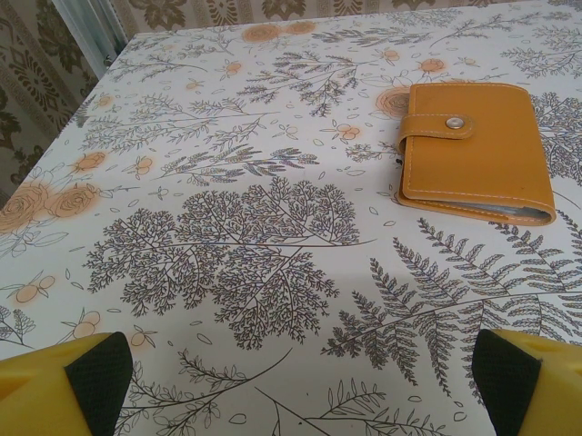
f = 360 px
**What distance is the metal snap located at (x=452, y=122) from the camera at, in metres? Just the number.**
0.202

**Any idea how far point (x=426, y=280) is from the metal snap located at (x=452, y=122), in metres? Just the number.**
0.094

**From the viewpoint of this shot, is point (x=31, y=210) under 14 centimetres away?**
No.

